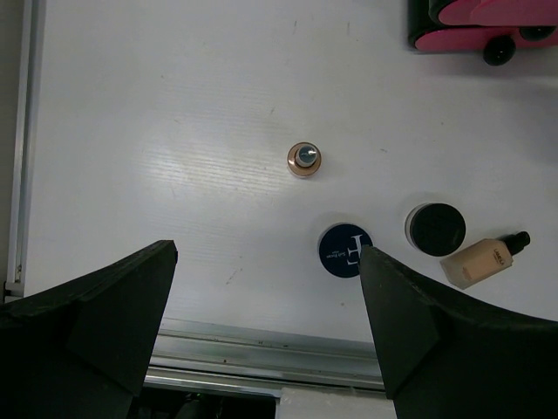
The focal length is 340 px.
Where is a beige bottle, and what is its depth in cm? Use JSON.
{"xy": [477, 262], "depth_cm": 38.8}
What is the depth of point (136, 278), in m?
0.11
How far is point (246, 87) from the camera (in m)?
0.41
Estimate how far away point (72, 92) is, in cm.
41.6
